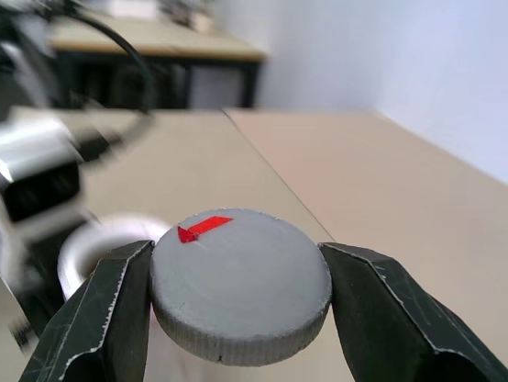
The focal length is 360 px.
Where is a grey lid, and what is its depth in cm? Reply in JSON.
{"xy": [237, 276], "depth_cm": 9.3}
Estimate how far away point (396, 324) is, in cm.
6.5
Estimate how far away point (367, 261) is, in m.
0.08
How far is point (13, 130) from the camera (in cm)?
17.4
